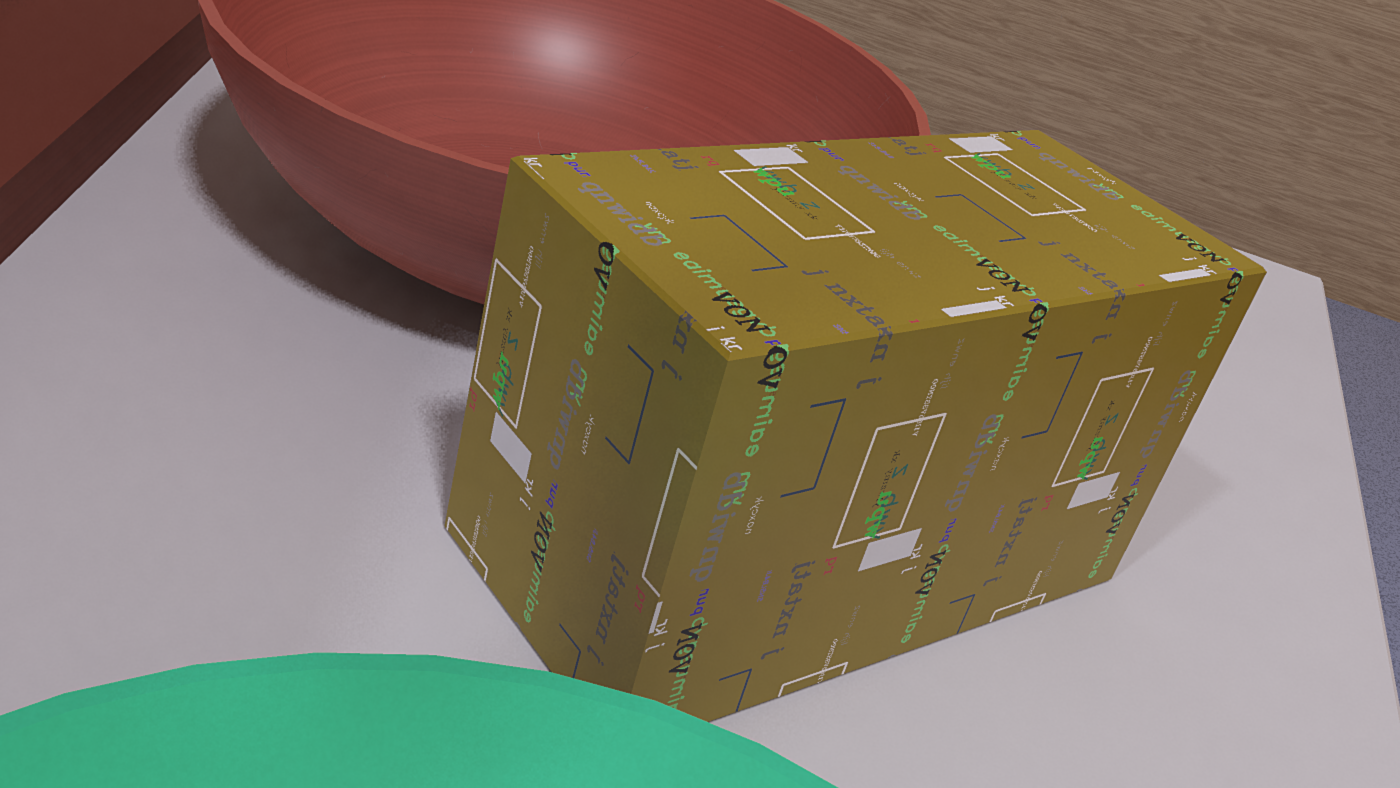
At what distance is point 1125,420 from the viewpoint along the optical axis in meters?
0.26

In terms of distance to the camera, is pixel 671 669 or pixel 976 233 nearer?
pixel 671 669

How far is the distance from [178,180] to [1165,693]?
25.9cm

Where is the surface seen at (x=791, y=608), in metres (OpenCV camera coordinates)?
(0.015, 0.035, 0.231)

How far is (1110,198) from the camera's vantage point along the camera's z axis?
272mm

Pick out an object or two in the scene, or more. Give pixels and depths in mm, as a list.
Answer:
- box (821, 399): 203 mm

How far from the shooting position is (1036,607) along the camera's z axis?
0.29 meters

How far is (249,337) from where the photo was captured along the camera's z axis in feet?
0.99

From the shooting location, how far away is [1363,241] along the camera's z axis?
8.338ft

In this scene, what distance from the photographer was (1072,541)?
0.28m

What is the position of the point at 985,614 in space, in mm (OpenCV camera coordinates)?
(56, 43, 274)

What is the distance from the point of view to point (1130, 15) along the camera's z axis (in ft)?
8.18

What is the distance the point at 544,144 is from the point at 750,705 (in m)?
0.21

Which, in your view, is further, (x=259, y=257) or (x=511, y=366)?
(x=259, y=257)

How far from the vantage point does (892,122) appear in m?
0.36

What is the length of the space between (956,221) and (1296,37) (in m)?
2.46

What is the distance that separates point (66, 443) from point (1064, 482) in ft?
0.60

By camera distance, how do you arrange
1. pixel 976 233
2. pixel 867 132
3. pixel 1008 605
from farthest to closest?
pixel 867 132 → pixel 1008 605 → pixel 976 233
